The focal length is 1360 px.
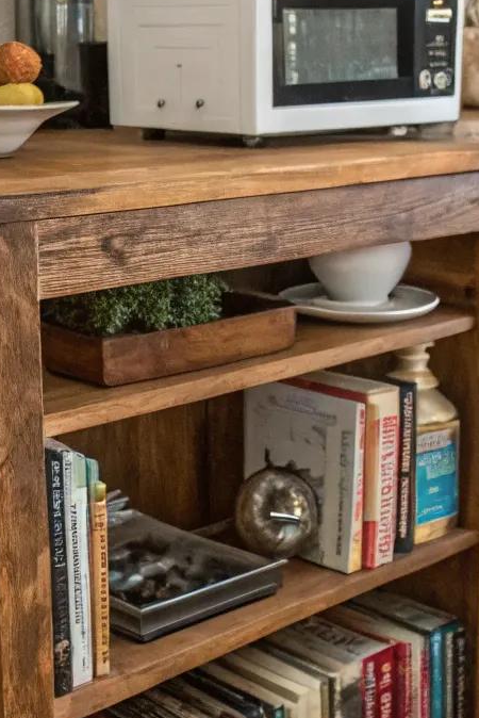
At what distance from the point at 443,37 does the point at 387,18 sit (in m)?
0.12

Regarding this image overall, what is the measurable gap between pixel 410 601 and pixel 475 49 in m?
1.02

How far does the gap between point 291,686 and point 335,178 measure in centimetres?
65

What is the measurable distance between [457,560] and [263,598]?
15.9 inches

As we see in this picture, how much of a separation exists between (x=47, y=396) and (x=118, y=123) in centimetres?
61

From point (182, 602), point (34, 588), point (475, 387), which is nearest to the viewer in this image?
point (34, 588)

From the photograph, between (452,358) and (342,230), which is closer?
(342,230)

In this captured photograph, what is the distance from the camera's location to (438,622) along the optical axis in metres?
1.93

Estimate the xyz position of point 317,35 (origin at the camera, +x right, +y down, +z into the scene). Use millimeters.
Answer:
(100, -414, 1742)

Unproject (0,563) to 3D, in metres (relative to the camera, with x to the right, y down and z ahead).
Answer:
(-0.22, 0.19, 1.26)

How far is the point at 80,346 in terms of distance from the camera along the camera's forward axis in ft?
4.68

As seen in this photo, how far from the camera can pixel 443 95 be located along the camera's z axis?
6.40 feet

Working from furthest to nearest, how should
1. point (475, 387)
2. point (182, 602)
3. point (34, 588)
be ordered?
1. point (475, 387)
2. point (182, 602)
3. point (34, 588)

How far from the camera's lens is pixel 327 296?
6.08 feet

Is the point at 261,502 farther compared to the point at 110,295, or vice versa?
the point at 261,502

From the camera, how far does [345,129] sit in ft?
6.03

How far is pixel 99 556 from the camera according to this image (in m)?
1.41

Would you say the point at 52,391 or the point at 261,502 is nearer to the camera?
the point at 52,391

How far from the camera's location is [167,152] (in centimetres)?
164

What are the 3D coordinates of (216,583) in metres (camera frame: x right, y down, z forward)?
(-0.03, 0.27, 1.63)

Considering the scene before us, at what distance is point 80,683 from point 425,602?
0.75 metres

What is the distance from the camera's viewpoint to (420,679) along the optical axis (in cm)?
189

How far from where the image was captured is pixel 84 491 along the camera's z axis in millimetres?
1388
